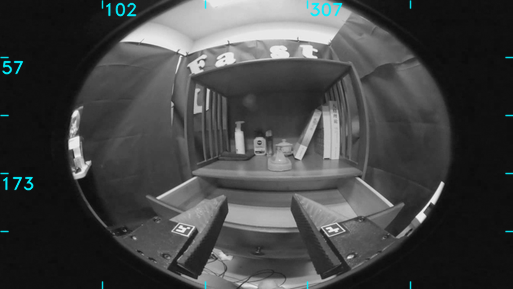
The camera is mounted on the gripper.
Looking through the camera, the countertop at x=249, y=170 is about 40.5 cm away.
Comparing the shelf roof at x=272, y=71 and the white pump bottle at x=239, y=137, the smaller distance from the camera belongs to the shelf roof.
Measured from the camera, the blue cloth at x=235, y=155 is 56.1 cm away.
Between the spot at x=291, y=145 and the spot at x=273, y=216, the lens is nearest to the spot at x=273, y=216.
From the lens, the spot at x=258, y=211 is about 32.9 cm away.
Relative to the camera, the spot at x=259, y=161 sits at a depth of 50.4 cm.
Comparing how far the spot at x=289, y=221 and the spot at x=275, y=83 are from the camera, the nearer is the spot at x=289, y=221.
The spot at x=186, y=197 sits 30.5 cm from the camera.
